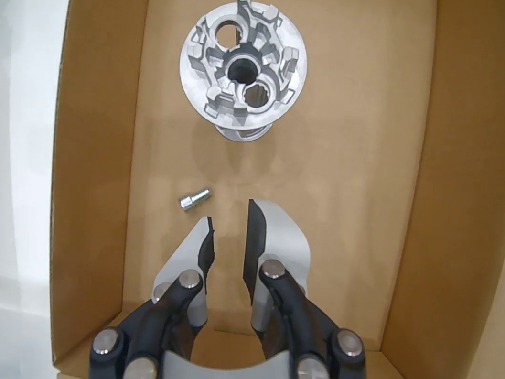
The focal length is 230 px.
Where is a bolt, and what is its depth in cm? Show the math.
Pixel: (195, 200)
Edges: (180, 206), (210, 191)
Apparent size = √((210 − 180)² + (206 − 191)²) = 34 px
Actual size ≈ 2.3 cm
Depth = focal length × actual size ÷ apparent size = 230 × 2.3 ÷ 34 = 15.6 cm
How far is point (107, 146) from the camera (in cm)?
13.9
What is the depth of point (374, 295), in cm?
17.8
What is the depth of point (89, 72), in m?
0.115
